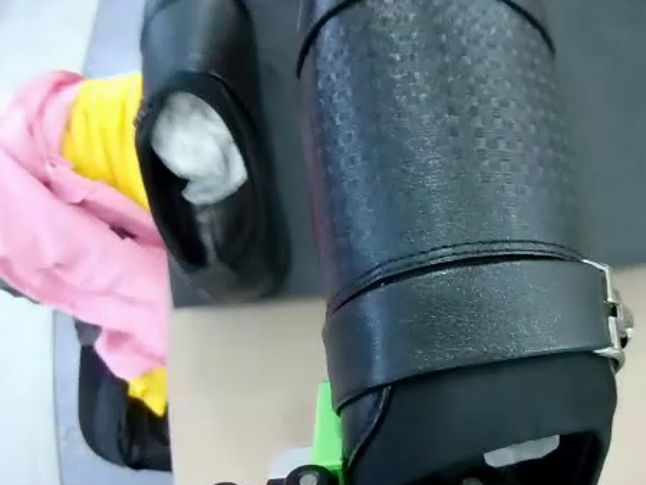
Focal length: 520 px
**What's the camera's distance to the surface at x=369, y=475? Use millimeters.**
around 98 millimeters

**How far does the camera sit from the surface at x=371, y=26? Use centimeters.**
around 11.6 centimeters

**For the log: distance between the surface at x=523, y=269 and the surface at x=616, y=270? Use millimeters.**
around 353 millimeters

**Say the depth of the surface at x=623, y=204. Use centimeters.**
around 33.0 centimeters

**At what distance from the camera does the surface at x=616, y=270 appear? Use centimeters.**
around 38.5 centimeters

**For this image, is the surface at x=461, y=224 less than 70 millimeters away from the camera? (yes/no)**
no

